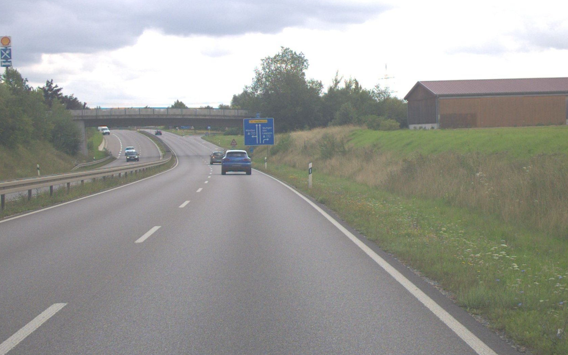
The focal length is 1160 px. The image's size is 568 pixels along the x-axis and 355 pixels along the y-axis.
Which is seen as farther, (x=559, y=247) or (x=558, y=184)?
(x=558, y=184)

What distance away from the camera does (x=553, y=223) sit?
22.2 metres

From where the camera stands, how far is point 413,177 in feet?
148

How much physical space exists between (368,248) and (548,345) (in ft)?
29.0

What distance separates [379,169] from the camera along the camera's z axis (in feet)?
187

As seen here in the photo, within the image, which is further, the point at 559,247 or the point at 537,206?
the point at 537,206

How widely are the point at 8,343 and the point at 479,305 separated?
14.9 feet

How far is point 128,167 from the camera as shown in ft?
188

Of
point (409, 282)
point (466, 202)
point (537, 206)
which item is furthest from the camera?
point (466, 202)

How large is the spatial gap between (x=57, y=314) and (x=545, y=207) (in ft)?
49.3

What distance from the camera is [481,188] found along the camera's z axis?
3158cm

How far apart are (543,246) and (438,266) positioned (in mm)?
5235

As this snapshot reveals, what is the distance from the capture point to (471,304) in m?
11.3

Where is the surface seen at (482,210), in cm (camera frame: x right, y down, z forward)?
(481, 80, 2831)

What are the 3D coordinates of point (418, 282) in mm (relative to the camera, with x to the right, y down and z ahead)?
(1545, 1204, 13428)

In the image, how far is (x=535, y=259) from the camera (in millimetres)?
16677

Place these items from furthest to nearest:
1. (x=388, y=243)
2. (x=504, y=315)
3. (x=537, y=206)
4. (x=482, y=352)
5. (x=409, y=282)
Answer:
(x=537, y=206)
(x=388, y=243)
(x=409, y=282)
(x=504, y=315)
(x=482, y=352)

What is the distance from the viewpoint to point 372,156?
64.9 m

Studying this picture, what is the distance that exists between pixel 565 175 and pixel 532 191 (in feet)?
3.02

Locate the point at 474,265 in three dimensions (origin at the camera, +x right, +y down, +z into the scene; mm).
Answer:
(2413, 1111, 14766)

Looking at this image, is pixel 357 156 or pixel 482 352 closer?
pixel 482 352

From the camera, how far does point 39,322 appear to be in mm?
10248

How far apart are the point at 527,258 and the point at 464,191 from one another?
49.5ft
